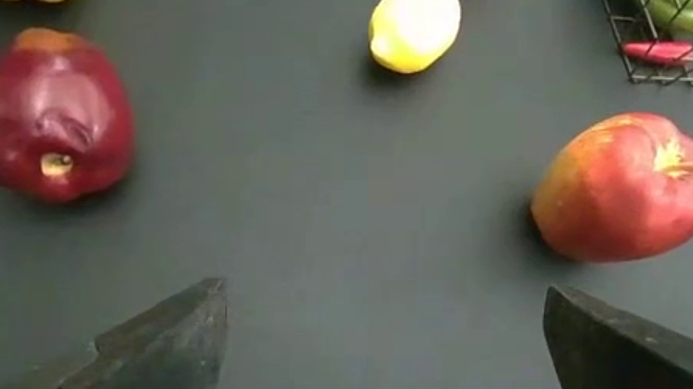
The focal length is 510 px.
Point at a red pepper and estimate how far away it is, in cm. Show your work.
Position in the image: (670, 53)
Endpoints: (625, 52), (692, 52)
Span in the image = 692 - 625 = 67 px
Physical span ≈ 5.2 cm
Distance from the camera = focal length · physical span / span in the image = 510 · 5.2 / 67 = 39.6 cm
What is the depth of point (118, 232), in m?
0.266
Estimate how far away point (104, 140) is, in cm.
23.4
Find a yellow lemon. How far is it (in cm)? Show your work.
Position in the image: (417, 14)
Endpoints: (370, 27), (459, 27)
Span in the image = 459 - 370 = 89 px
Physical span ≈ 5.6 cm
Distance from the camera = focal length · physical span / span in the image = 510 · 5.6 / 89 = 32.1 cm
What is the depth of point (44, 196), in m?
0.239
